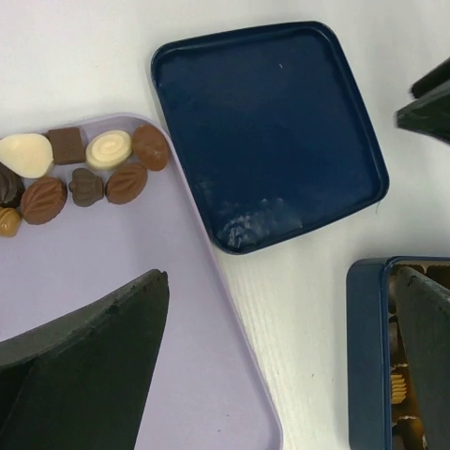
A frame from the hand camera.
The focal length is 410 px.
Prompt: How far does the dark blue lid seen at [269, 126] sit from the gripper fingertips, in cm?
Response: Around 24.3 cm.

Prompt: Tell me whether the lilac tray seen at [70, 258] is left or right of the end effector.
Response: Left.

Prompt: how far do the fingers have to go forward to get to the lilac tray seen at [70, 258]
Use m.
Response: Around 0.088 m.

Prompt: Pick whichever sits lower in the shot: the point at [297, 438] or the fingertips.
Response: The point at [297, 438].

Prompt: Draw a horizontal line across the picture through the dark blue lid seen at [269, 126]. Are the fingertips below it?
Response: Yes.

